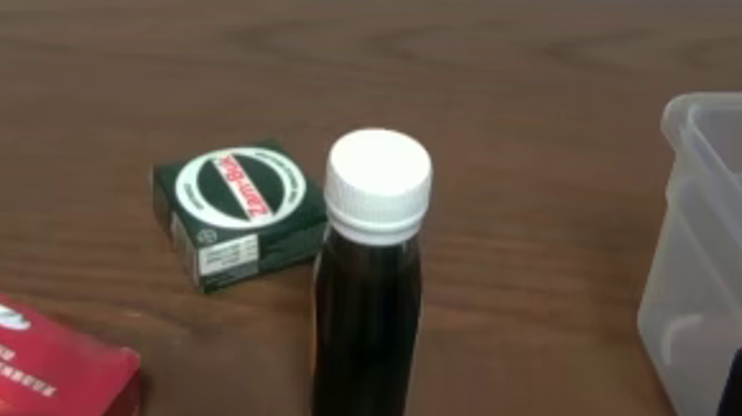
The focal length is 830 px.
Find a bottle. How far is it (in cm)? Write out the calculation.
Position in the image: (381, 172)
Endpoints: (315, 295), (420, 303)
Span in pixels = √((420 − 315)² + (303 − 295)²) = 105 px
True span ≈ 3.1 cm
Distance from the camera = focal length × true span ÷ span in pixels = 830 × 3.1 ÷ 105 = 24.5 cm
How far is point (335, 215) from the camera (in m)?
0.235
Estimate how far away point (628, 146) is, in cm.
44.7
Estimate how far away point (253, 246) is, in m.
0.340
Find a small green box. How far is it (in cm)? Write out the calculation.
Position in the image: (238, 200)
Endpoints: (221, 151), (260, 275)
Span in pixels = √((260 − 221)² + (275 − 151)²) = 130 px
True span ≈ 5.9 cm
Distance from the camera = focal length × true span ÷ span in pixels = 830 × 5.9 ÷ 130 = 37.7 cm
